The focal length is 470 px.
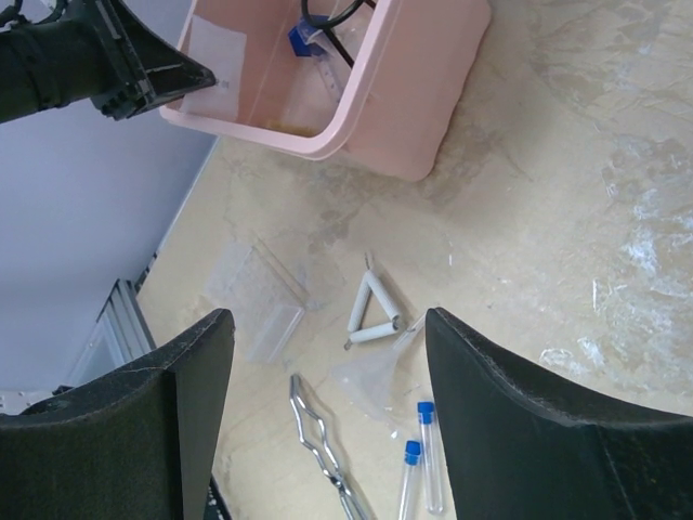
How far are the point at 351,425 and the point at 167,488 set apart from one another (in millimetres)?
364

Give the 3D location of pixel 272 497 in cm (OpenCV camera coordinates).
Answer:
(-7.7, 24.6, 47.8)

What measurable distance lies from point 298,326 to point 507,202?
0.248 metres

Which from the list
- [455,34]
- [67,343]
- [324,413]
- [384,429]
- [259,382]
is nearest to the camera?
[455,34]

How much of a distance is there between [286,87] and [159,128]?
232 millimetres

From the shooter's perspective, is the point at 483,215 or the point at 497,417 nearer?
the point at 497,417

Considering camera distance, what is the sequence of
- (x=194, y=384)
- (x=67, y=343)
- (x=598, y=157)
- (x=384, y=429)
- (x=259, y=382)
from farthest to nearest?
(x=67, y=343) → (x=259, y=382) → (x=384, y=429) → (x=598, y=157) → (x=194, y=384)

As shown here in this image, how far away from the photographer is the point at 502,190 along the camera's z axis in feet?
1.254

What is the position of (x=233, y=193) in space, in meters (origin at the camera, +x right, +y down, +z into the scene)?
(-0.153, -0.089, 0.632)

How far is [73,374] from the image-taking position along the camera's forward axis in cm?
84.9

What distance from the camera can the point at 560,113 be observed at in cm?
36.4

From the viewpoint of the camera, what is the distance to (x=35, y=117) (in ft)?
1.926

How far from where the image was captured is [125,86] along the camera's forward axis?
1.174ft

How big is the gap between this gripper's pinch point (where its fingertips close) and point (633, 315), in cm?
24.9

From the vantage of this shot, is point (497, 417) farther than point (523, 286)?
No

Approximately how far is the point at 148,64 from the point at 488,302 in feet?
1.122

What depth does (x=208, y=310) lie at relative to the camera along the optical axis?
24.32 inches

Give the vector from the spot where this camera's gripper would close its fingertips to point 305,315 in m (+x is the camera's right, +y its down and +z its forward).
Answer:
(-0.038, 0.042, 0.349)

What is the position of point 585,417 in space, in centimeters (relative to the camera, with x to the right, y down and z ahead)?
(3.2, 2.1, 6.3)

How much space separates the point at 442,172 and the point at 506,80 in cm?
9.1

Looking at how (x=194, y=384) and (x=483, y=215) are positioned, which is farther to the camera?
(x=483, y=215)

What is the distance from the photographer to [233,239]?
24.05 inches

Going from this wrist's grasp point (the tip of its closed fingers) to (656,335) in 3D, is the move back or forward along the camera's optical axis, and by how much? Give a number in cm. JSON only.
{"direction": "forward", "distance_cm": 14.7}

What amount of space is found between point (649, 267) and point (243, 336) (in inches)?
16.40

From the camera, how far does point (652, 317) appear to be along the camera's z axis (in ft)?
0.984

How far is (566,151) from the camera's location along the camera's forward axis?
13.97 inches

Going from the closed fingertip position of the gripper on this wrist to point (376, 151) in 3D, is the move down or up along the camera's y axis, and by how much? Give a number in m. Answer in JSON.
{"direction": "up", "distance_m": 0.099}
